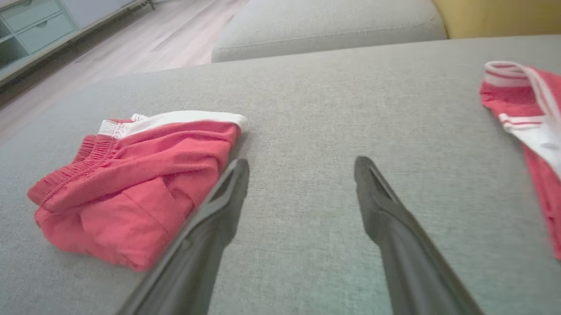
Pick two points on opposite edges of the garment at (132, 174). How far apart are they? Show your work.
Physical size ≈ 15.0 cm
Opposite edges: (72, 251), (182, 111)
Size in the image = √((182 - 72)² + (251 - 111)²) = 178 px
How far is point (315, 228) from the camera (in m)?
0.192
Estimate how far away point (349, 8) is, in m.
0.593
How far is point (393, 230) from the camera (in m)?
0.076
